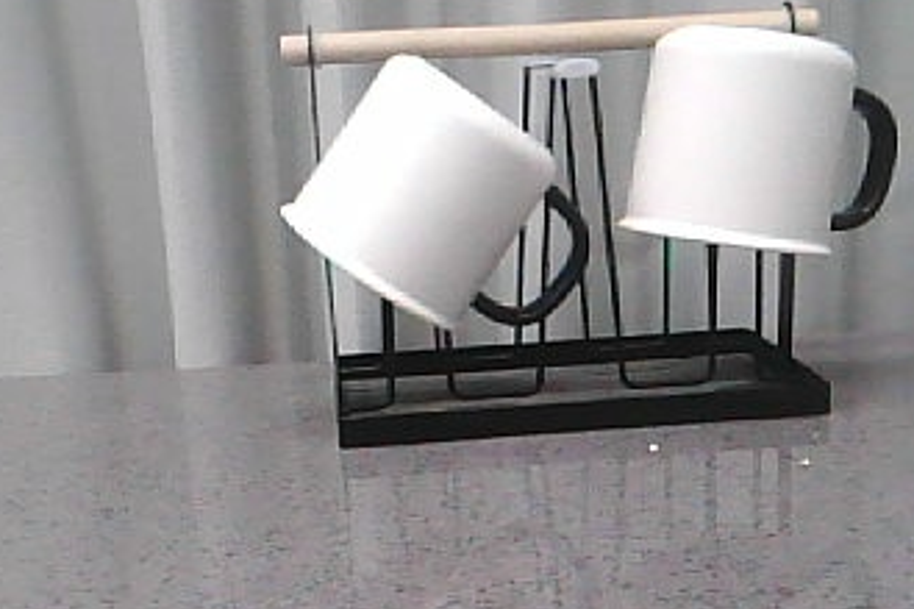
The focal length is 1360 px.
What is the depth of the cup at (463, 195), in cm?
55.2
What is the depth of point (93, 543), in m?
0.51
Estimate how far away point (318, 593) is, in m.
0.45
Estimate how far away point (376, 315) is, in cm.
76.7
